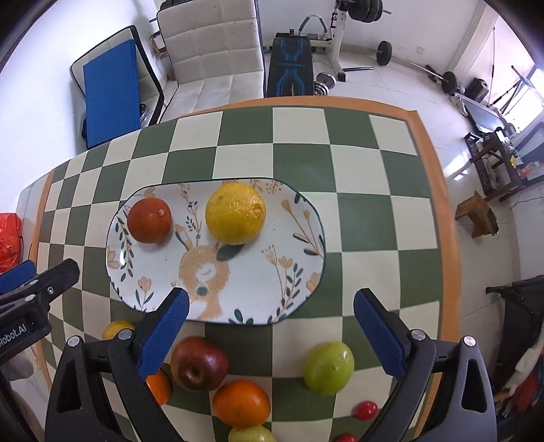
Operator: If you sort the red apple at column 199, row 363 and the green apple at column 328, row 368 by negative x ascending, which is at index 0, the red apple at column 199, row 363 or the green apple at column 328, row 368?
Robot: The green apple
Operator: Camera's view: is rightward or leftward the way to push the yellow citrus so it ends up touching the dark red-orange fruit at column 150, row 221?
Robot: Leftward
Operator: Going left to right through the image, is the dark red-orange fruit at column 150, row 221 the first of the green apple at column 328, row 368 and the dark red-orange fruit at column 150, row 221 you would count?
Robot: Yes
